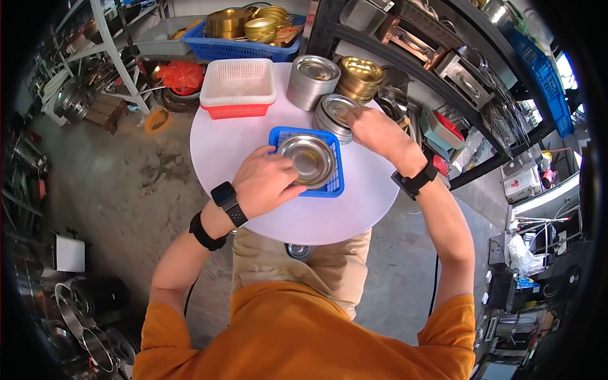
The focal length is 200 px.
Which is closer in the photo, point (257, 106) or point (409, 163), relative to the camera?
point (409, 163)

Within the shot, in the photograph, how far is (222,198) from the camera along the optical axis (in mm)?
258

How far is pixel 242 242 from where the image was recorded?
558 mm

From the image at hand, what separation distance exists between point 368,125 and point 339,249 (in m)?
0.399

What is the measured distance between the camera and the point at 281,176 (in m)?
0.283

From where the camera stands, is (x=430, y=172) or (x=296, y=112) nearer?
(x=430, y=172)

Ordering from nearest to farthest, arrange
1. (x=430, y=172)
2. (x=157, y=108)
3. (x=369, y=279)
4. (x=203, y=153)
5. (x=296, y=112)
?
1. (x=430, y=172)
2. (x=203, y=153)
3. (x=296, y=112)
4. (x=369, y=279)
5. (x=157, y=108)

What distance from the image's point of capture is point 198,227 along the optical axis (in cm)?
26.2

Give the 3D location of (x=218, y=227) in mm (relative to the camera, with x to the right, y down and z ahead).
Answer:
(-116, 54, 262)

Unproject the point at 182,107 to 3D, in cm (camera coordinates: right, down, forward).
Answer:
(-81.9, -57.8, 109.6)

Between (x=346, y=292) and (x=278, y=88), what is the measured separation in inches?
24.08

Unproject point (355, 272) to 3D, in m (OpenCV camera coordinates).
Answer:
(0.164, 0.237, 0.511)

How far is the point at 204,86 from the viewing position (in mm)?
364

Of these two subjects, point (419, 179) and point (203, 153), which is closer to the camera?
point (419, 179)

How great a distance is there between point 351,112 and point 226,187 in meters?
0.262

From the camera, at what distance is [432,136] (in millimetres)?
899

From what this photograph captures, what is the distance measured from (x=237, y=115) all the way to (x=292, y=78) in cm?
16.3

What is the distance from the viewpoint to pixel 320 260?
593 millimetres

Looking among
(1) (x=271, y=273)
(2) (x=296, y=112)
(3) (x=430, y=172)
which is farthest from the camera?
(1) (x=271, y=273)

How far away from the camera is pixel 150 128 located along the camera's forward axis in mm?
1126

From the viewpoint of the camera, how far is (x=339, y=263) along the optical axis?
1.757 feet

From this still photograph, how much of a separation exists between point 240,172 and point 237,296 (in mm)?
376

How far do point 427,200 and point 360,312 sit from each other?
1.002 meters
